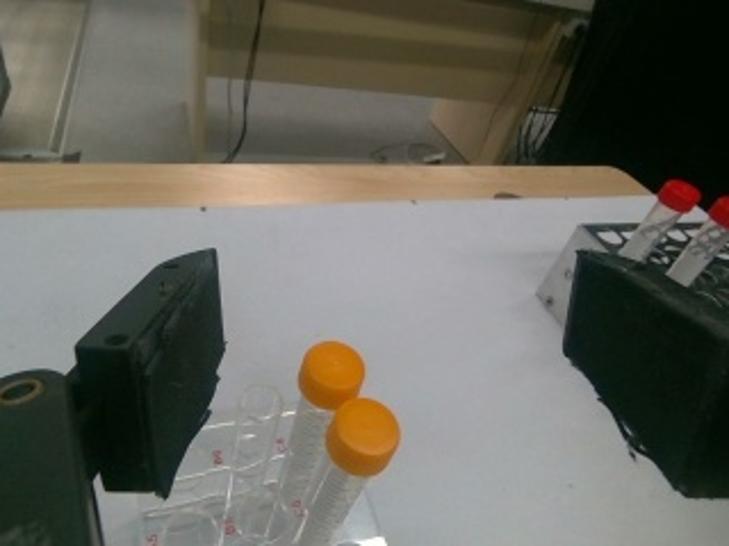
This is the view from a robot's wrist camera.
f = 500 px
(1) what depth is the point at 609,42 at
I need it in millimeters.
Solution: 1334 millimeters.
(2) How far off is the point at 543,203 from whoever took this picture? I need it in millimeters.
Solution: 549 millimeters.
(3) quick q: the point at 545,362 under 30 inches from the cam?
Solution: Yes.
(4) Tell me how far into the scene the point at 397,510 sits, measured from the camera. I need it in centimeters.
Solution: 25.4 centimeters.
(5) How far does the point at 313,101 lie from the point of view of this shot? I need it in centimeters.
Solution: 232.0 centimeters.
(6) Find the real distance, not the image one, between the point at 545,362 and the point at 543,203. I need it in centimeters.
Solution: 24.4 centimeters.
